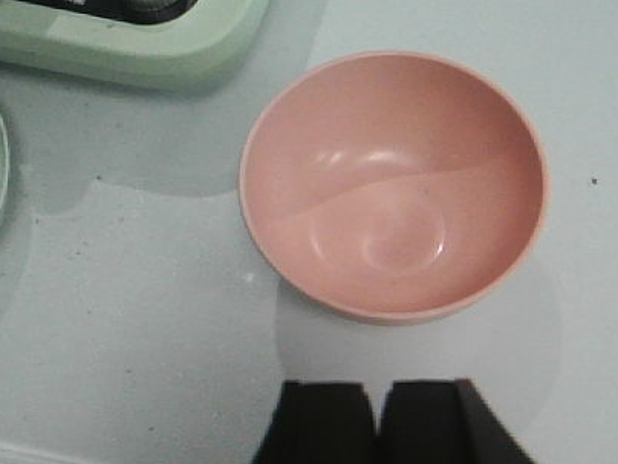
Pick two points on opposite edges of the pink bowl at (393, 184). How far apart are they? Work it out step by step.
True size ≈ 12.8 cm
Opposite edges: (294, 284), (491, 86)
Apparent size = √((491 - 294)² + (284 - 86)²) = 279 px
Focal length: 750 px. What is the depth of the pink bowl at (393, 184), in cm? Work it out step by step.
Distance = focal length · true size / apparent size = 750 · 12.8 / 279 = 34.4 cm
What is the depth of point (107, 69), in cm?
36.9
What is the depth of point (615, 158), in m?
0.39
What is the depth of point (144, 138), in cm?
39.1
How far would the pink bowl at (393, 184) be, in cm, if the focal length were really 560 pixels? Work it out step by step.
Distance = focal length · true size / apparent size = 560 · 12.8 / 279 = 25.7 cm
